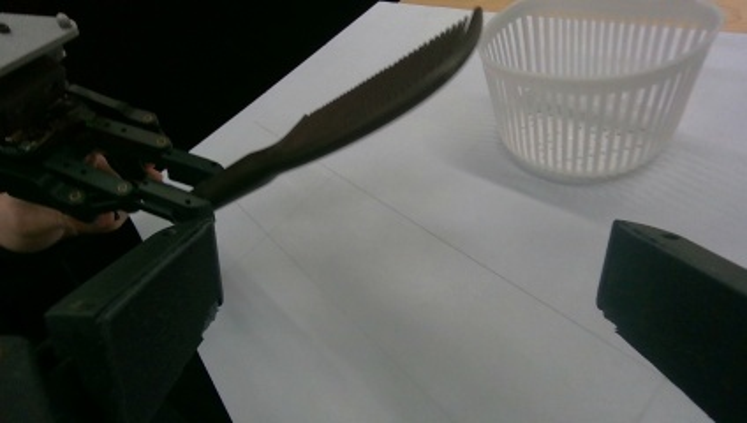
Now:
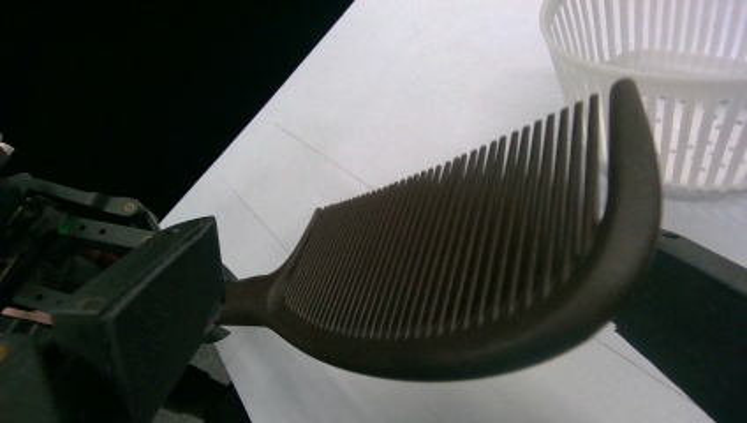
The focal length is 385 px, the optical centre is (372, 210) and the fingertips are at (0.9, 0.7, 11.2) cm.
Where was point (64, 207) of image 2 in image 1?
[94, 108]
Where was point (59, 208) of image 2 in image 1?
[90, 108]
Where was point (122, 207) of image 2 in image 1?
[142, 116]
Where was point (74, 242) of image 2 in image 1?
[97, 135]
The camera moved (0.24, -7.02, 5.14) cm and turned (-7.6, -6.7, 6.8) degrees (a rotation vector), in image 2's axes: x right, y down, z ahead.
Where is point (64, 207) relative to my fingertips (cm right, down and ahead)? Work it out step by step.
Match in image 1: (94, 108)
Lens distortion: small
Corrected for the turn = (94, 108) rotated by (7.6, 6.7, -6.8) degrees = (136, 92)
Parallax in y = 92 − 207 = -115 px
Pixels from centre = 92 − 210 = -118 px
Depth = (focal length × move down − pixels from centre × move ahead) ÷ parallax = (385 × (-7.02) − (-118) × 5.14) ÷ (-115) = (-2702.7 − (-606.52)) ÷ (-115) = -2096.18 ÷ (-115) = 18.2 cm
Right of the camera ≈ -14.8 cm
Down from the camera ≈ -0.2 cm
Offset = (right, down, depth) − fingertips = (-14.8, -0.2, 18.2) − (0.9, 0.7, 11.2) = (-15.7, -0.9, 7.0) cm
Between the fingers? no
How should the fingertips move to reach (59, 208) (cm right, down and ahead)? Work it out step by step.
Match in image 1: (90, 108)
Lens distortion: small
Corrected for the turn = (90, 108) rotated by (7.6, 6.7, -6.8) degrees = (133, 92)
Parallax in y = 92 − 208 = -116 px
Pixels from centre = 92 − 210 = -118 px
Depth = (focal length × move down − pixels from centre × move ahead) ÷ parallax = (385 × (-7.02) − (-118) × 5.14) ÷ (-116) = (-2702.7 − (-606.52)) ÷ (-116) = -2096.18 ÷ (-116) = 18.1 cm
Right of the camera ≈ -15.0 cm
Down from the camera ≈ -0.1 cm
Offset = (right, down, depth) − fingertips = (-15.0, -0.1, 18.1) − (0.9, 0.7, 11.2) = (-15.9, -0.8, 6.9) cm
Between the fingers? no
